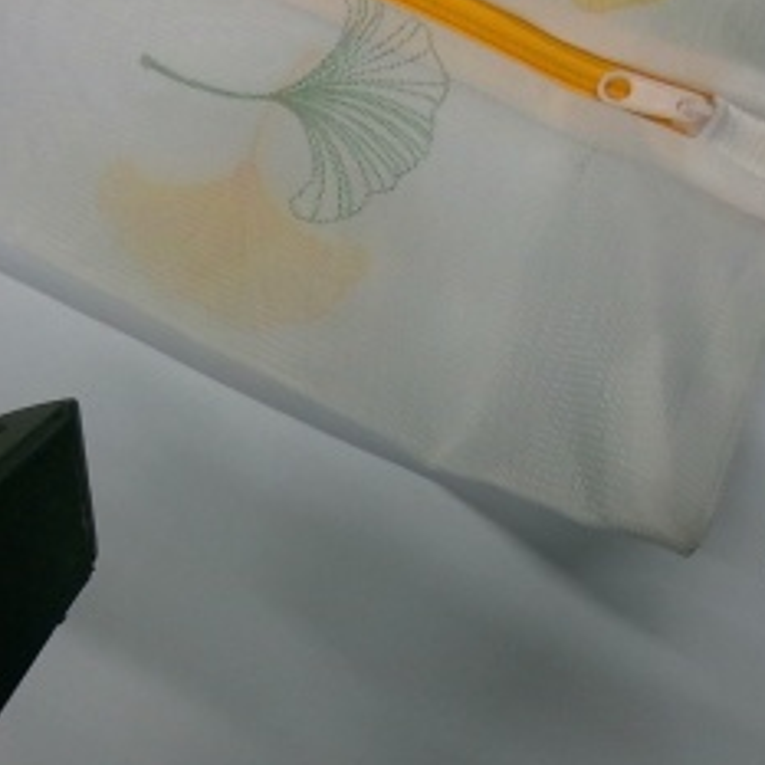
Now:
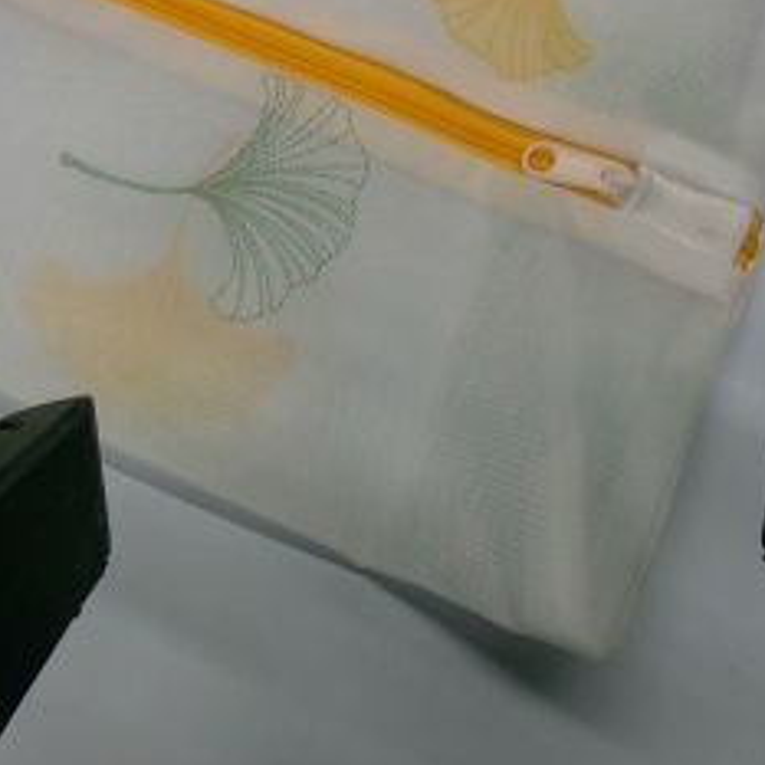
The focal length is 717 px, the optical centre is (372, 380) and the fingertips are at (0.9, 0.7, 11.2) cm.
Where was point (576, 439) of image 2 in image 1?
[654, 350]
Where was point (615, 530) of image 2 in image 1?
[693, 434]
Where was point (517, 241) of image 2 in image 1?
[592, 163]
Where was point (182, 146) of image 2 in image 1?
[263, 55]
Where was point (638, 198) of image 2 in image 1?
[713, 128]
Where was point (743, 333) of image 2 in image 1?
out of view
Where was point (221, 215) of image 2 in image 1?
[302, 121]
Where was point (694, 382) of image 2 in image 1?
out of view
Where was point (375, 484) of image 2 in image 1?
[451, 386]
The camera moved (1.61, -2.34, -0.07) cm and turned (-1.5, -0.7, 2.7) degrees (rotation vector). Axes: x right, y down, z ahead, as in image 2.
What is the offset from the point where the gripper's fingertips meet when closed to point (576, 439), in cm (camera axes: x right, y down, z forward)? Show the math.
Same point in image 1: (654, 350)
Lens distortion: small
Without the rotation = (654, 350) rotated by (1.5, 0.7, -2.7) degrees = (662, 317)
Shift in y = 317 - 439 = -122 px
Pixels from centre = 317 - 380 = -63 px
Depth = (focal length * move down - pixels from centre * move ahead) / shift = (717 * (-2.34) - (-63) * (-0.07)) / (-122) = (-1677.78 - 4.41) / (-122) = -1682.19 / (-122) = 13.8 cm
Right of the camera = (x - centre x) * depth / focal length = (576 - 372) * 13.8 / 717 = 3.9 cm
Down from the camera = (y - centre y) * depth / focal length = (439 - 380) * 13.8 / 717 = 1.1 cm
From the fingertips = (right, down, depth) - fingertips = (3.9, 1.1, 13.8) - (0.9, 0.7, 11.2) = (3.0, 0.4, 2.6) cm
Between the fingers? no
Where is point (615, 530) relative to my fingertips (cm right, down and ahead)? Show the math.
Same point in image 1: (693, 434)
Lens distortion: small
Without the rotation = (693, 434) rotated by (1.5, 0.7, -2.7) degrees = (705, 400)
Shift in y = 400 - 530 = -130 px
Pixels from centre = 400 - 380 = 20 px
Depth = (focal length * move down - pixels from centre * move ahead) / shift = (717 * (-2.34) - 20 * (-0.07)) / (-130) = (-1677.78 - (-1.4)) / (-130) = -1676.38 / (-130) = 12.9 cm
Right of the camera = (x - centre x) * depth / focal length = (615 - 372) * 12.9 / 717 = 4.4 cm
Down from the camera = (y - centre y) * depth / focal length = (530 - 380) * 12.9 / 717 = 2.7 cm
From the fingertips = (right, down, depth) - fingertips = (4.4, 2.7, 12.9) - (0.9, 0.7, 11.2) = (3.5, 2.0, 1.7) cm
Between the fingers? no
